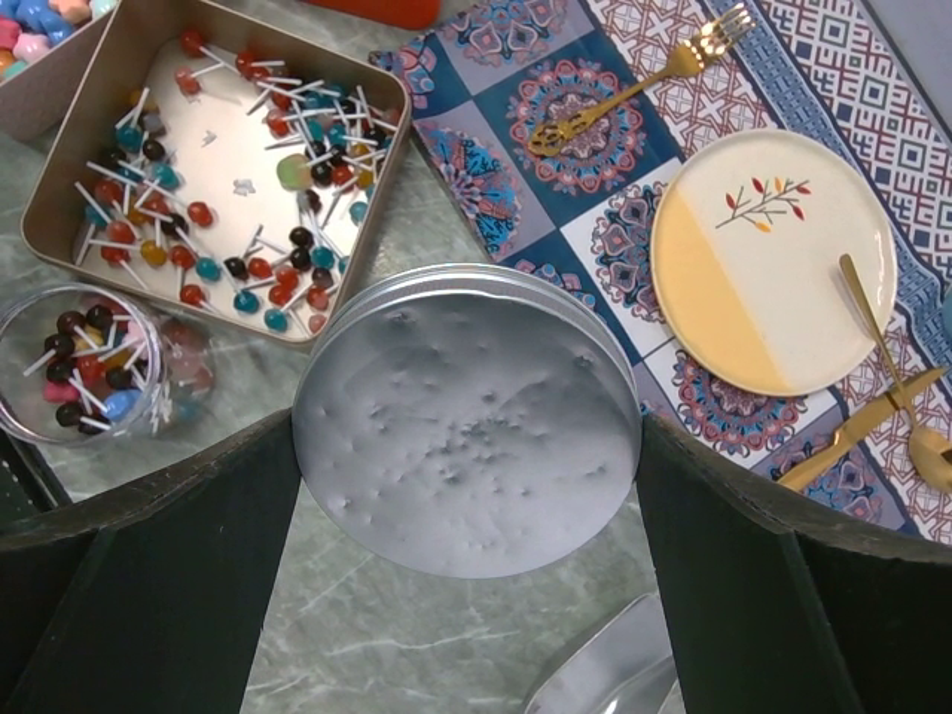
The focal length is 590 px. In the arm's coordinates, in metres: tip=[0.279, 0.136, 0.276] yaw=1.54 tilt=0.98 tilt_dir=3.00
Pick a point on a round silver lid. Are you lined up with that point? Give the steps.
Round silver lid: at (470, 418)
Going straight down, the gripper lands at: (466, 426)
Error right in the picture ≈ -0.001 m
Error up in the picture ≈ 0.002 m
Picture right, in the arm's axes = (cos(yaw), sin(yaw)) = (cos(1.54), sin(1.54)) = (0.031, 1.000)
Picture up, in the arm's axes = (-sin(yaw), cos(yaw)) = (-1.000, 0.031)
Move = error right * picture right + error up * picture up = -0.001 * (0.031, 1.000) + 0.002 * (-1.000, 0.031) = (-0.002, -0.001) m
Target = tip + move = (0.279, 0.136) + (-0.002, -0.001) = (0.277, 0.135) m
Distance to move = sqrt((-0.002)^2 + (-0.001)^2) = 0.002 m
Lined up (within 0.02 m)? 0.002 < 0.02, so yes
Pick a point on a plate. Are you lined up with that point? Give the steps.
Plate: at (775, 261)
Going straight down, the gripper lands at: (466, 426)
Error right in the picture ≈ 0.269 m
Error up in the picture ≈ 0.120 m
Picture right, in the arm's axes = (cos(yaw), sin(yaw)) = (cos(1.54), sin(1.54)) = (0.031, 1.000)
Picture up, in the arm's axes = (-sin(yaw), cos(yaw)) = (-1.000, 0.031)
Move = error right * picture right + error up * picture up = 0.269 * (0.031, 1.000) + 0.120 * (-1.000, 0.031) = (-0.112, 0.273) m
Target = tip + move = (0.279, 0.136) + (-0.112, 0.273) = (0.167, 0.409) m
Distance to move = sqrt((-0.112)^2 + 0.273^2) = 0.295 m
Lined up (within 0.02 m)? 0.295 >= 0.02, so no
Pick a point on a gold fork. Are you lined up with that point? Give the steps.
Gold fork: at (640, 84)
Going straight down, the gripper lands at: (466, 426)
Error right in the picture ≈ 0.163 m
Error up in the picture ≈ 0.257 m
Picture right, in the arm's axes = (cos(yaw), sin(yaw)) = (cos(1.54), sin(1.54)) = (0.031, 1.000)
Picture up, in the arm's axes = (-sin(yaw), cos(yaw)) = (-1.000, 0.031)
Move = error right * picture right + error up * picture up = 0.163 * (0.031, 1.000) + 0.257 * (-1.000, 0.031) = (-0.252, 0.171) m
Target = tip + move = (0.279, 0.136) + (-0.252, 0.171) = (0.027, 0.307) m
Distance to move = sqrt((-0.252)^2 + 0.171^2) = 0.305 m
Lined up (within 0.02 m)? 0.305 >= 0.02, so no
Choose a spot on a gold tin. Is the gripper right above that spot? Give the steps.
Gold tin: at (225, 164)
Going straight down, the gripper lands at: (466, 426)
Error right in the picture ≈ -0.140 m
Error up in the picture ≈ 0.174 m
Picture right, in the arm's axes = (cos(yaw), sin(yaw)) = (cos(1.54), sin(1.54)) = (0.031, 1.000)
Picture up, in the arm's axes = (-sin(yaw), cos(yaw)) = (-1.000, 0.031)
Move = error right * picture right + error up * picture up = -0.140 * (0.031, 1.000) + 0.174 * (-1.000, 0.031) = (-0.178, -0.135) m
Target = tip + move = (0.279, 0.136) + (-0.178, -0.135) = (0.101, 0.001) m
Distance to move = sqrt((-0.178)^2 + (-0.135)^2) = 0.223 m
Lined up (within 0.02 m)? 0.223 >= 0.02, so no
